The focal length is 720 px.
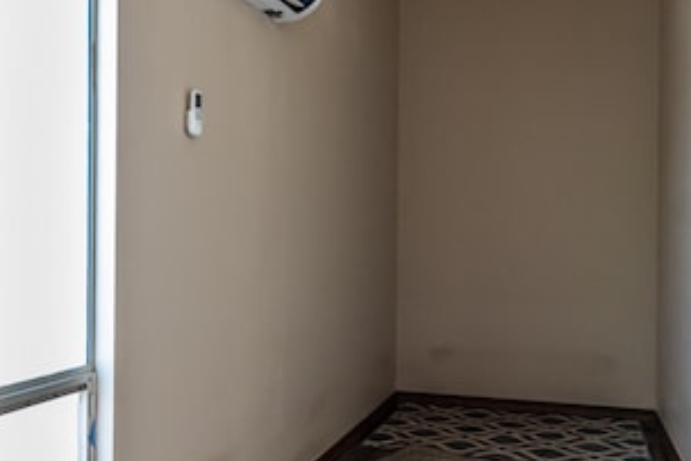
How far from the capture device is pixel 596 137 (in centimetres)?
444

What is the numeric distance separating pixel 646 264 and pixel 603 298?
1.07ft

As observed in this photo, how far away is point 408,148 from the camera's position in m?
4.78

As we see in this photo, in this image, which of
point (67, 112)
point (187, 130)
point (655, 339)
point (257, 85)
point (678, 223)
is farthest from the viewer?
point (655, 339)

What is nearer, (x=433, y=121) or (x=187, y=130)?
(x=187, y=130)

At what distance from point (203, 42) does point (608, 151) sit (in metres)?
3.02

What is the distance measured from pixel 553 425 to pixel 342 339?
142cm

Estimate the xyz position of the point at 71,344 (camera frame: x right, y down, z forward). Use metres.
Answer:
(-0.65, 0.27, 1.72)

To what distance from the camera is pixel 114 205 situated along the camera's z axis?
1779 millimetres

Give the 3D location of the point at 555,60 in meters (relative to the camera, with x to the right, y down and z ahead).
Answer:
(1.31, -1.06, 4.51)

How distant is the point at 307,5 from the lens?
8.68 feet

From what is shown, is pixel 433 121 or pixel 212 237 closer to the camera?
pixel 212 237

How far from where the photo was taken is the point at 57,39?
169 centimetres

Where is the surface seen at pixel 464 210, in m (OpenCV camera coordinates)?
(0.78, -0.13, 4.69)

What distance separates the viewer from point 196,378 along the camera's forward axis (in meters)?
2.15

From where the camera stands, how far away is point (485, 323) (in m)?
4.63

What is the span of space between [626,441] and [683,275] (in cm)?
103

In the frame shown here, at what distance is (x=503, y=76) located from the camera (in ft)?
15.1

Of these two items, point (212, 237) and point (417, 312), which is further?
point (417, 312)

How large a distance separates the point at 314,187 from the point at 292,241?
363mm

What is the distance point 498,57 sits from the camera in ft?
15.2

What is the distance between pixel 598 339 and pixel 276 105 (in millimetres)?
2733

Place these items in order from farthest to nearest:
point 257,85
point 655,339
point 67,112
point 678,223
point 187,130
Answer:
point 655,339 → point 678,223 → point 257,85 → point 187,130 → point 67,112
